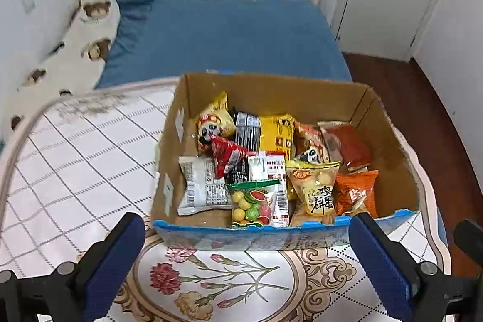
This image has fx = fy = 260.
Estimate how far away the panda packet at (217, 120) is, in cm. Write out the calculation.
Actual span ≈ 5.7 cm
Endpoints: (196, 126), (231, 117)
Span in the image = √((231 − 196)² + (126 − 117)²) = 36 px
Depth = focal length × actual span / span in the image = 260 × 5.7 / 36 = 41.2 cm
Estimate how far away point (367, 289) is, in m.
0.299
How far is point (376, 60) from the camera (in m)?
1.914
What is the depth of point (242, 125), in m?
0.415
